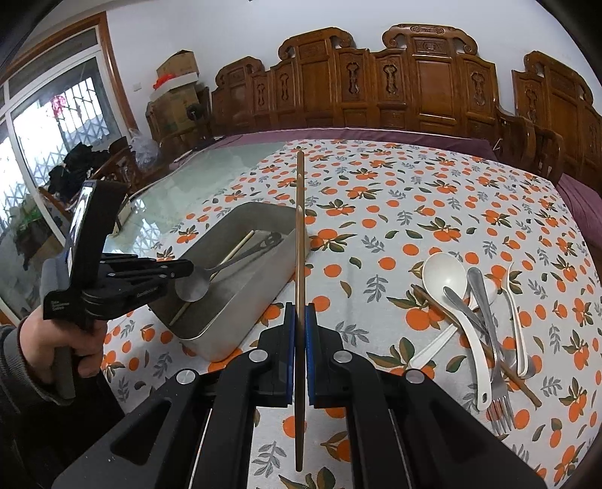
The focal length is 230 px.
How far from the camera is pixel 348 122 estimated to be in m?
1.17

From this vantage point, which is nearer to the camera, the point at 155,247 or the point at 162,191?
the point at 155,247

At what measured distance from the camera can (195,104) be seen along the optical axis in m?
1.49

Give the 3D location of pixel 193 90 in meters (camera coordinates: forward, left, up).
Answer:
(1.547, 0.959, 1.478)

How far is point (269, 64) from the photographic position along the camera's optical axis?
1.22m

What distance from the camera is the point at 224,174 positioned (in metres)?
0.64

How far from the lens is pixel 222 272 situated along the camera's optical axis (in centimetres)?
31.3

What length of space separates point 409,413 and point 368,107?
136.3cm

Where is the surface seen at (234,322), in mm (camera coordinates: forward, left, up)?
(213, 64, -67)

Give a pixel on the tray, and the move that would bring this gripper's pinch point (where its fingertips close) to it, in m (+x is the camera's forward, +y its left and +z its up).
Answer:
(263, 278), offset (0.109, 0.038, 0.011)

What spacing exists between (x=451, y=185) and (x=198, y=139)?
77.84 inches

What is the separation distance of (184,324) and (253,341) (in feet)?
0.34

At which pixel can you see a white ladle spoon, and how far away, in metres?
(444, 275), 0.215 metres

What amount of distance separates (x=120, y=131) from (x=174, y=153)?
2.668 feet

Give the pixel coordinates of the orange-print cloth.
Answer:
(414,211)

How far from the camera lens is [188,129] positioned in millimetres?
1601

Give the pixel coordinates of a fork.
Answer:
(497,376)

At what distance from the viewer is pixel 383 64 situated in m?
0.87

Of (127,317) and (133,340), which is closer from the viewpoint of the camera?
(133,340)

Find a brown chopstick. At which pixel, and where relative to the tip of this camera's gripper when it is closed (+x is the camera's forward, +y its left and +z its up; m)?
[300,226], offset (0.008, 0.001, 0.053)

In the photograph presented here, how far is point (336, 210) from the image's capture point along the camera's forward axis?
368 mm

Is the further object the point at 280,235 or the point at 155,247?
the point at 155,247
